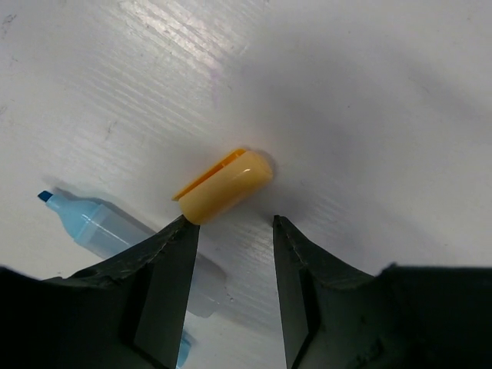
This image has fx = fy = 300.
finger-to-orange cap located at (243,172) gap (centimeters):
3
